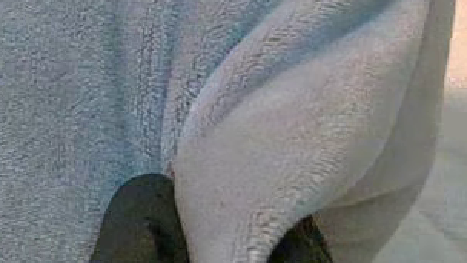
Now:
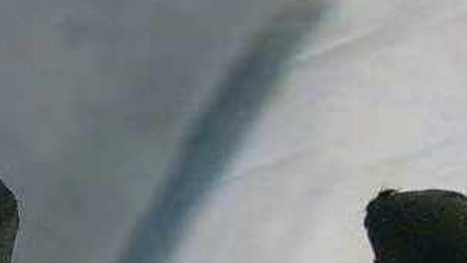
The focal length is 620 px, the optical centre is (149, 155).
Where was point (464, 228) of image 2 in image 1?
on the gripper
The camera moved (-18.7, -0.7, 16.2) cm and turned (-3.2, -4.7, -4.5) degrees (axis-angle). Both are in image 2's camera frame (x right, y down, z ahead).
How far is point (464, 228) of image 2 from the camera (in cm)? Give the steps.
In image 1: it moves with the camera, so can't triangulate
Depth by eye ≈ 8.2 cm
